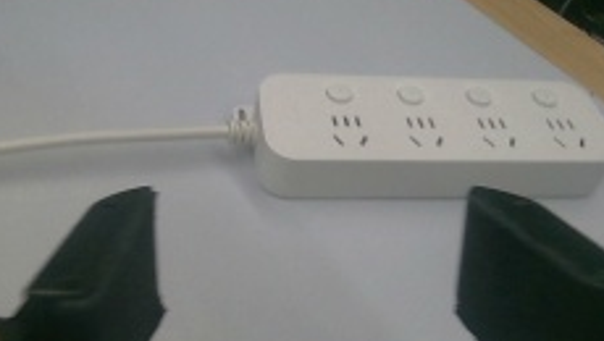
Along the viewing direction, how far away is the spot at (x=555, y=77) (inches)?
17 inches
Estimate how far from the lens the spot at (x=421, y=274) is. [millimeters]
294 millimeters
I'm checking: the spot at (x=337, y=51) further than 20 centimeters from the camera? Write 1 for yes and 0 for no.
1
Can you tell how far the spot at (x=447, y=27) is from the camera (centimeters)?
45 centimeters
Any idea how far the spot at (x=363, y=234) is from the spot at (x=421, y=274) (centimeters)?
3 centimeters
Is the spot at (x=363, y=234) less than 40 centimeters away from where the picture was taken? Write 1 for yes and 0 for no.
1
